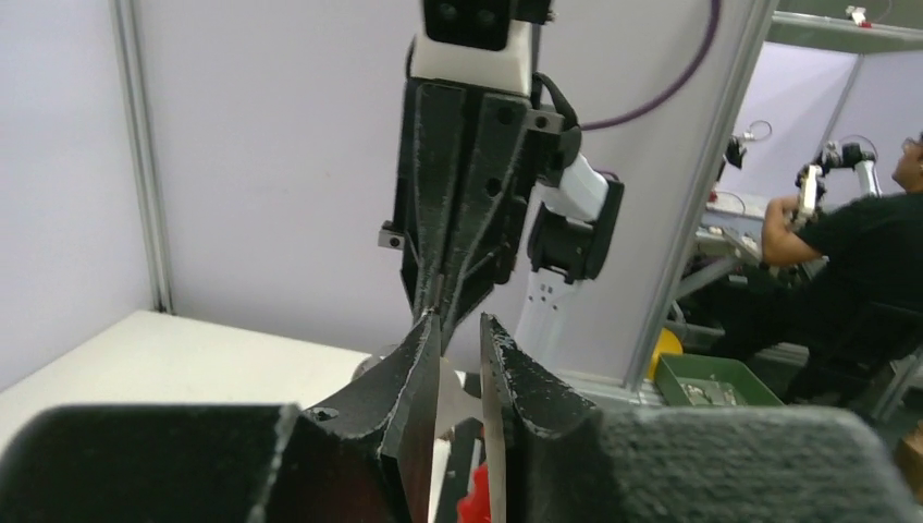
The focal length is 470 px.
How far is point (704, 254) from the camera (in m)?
2.211
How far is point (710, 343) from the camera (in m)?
2.302
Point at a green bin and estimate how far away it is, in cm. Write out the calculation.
Position in the image: (700, 380)
Edges: (654, 380), (759, 380)
Apparent size = 759 - 654 = 105 px
Real size ≈ 21.6 cm
Distance from the camera = focal length · real size / apparent size = 470 · 21.6 / 105 = 96.7 cm
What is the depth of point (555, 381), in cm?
9.1
